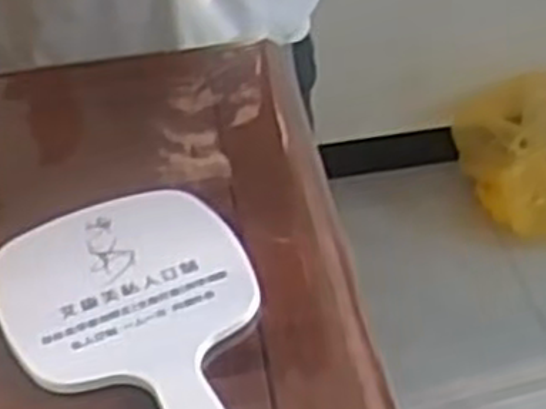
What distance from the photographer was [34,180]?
129.6 cm

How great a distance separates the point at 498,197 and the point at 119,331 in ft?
3.883

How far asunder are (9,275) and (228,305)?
13.9 cm

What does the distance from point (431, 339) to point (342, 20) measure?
2.780ft

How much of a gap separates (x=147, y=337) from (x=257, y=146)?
23.8cm

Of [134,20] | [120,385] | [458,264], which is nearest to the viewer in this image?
[120,385]

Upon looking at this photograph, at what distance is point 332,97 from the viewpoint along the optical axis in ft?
7.812

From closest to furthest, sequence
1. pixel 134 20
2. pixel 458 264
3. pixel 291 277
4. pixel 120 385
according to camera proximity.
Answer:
pixel 120 385 < pixel 291 277 < pixel 134 20 < pixel 458 264

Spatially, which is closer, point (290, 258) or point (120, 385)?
point (120, 385)

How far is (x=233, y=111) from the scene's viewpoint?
0.899 m

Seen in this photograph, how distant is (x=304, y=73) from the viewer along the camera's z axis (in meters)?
1.125

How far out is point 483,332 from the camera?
1.700 metres

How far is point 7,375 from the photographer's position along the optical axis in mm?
580

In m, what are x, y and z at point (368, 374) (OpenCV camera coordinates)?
(0.053, 0.094, 0.564)

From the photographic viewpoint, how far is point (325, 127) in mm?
2437

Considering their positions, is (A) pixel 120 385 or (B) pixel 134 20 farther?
(B) pixel 134 20

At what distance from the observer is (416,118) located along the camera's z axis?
7.459ft

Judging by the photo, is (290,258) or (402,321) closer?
(290,258)

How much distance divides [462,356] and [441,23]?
0.769m

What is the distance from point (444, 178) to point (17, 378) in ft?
4.402

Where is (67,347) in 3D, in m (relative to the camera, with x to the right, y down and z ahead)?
(-0.116, 0.080, 0.582)

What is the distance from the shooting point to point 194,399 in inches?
21.49

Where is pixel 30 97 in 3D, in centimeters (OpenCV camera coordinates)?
(-27.3, -12.1, 116.6)
